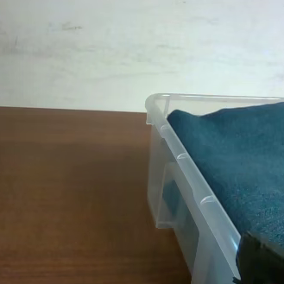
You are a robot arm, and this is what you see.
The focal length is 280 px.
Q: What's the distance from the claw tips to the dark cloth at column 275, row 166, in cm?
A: 20.4 centimetres
